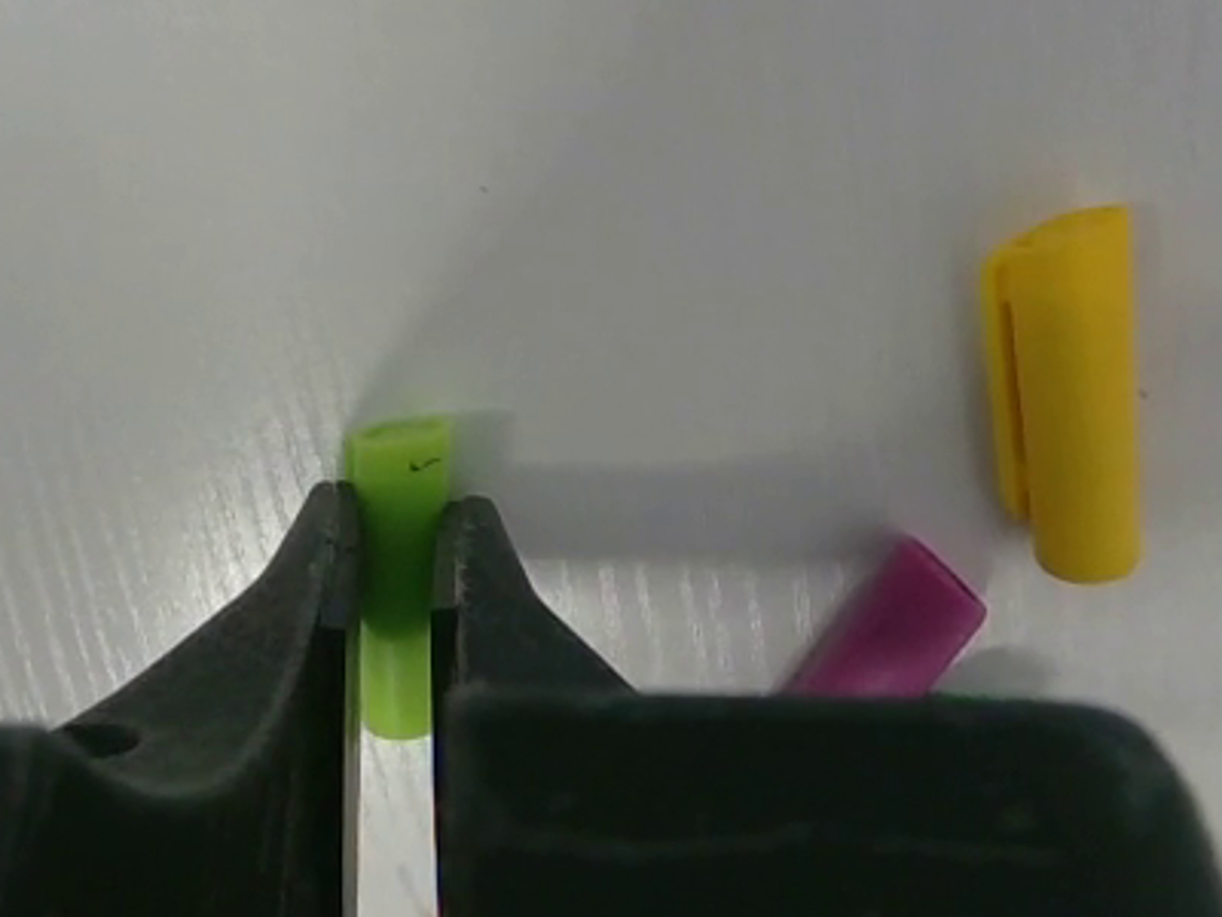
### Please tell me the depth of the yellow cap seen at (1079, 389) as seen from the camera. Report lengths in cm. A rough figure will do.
13cm

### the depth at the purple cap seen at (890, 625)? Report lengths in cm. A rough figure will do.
14cm

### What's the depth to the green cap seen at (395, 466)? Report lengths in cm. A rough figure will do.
14cm

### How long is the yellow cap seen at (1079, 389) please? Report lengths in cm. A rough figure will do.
4cm

